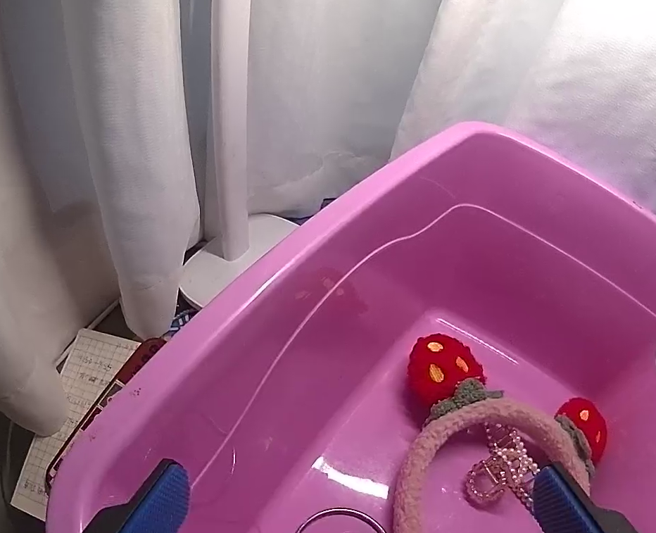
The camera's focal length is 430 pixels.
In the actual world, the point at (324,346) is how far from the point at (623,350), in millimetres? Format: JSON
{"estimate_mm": 254}

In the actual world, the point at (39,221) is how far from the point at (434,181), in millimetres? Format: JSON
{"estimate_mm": 288}

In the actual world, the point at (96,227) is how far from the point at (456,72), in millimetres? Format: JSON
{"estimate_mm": 322}

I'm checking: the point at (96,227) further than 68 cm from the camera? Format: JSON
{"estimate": false}

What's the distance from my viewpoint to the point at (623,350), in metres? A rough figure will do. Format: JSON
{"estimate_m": 0.29}

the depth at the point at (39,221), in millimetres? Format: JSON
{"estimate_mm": 279}

